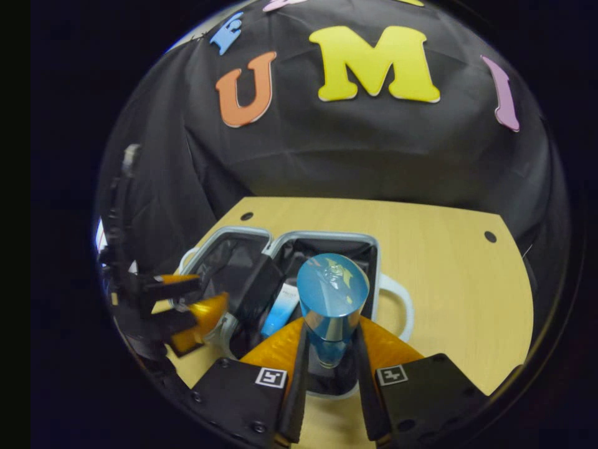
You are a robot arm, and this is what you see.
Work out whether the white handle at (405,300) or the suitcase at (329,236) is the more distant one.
I'd go with the suitcase.
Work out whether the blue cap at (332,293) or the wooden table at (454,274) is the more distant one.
I'd go with the wooden table.
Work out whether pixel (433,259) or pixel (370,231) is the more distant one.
I'd go with pixel (370,231).
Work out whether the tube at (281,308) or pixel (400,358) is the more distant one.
I'd go with the tube at (281,308).
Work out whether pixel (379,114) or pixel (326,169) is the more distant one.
I'd go with pixel (326,169).
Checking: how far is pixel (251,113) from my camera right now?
I'd say 63.2 centimetres.
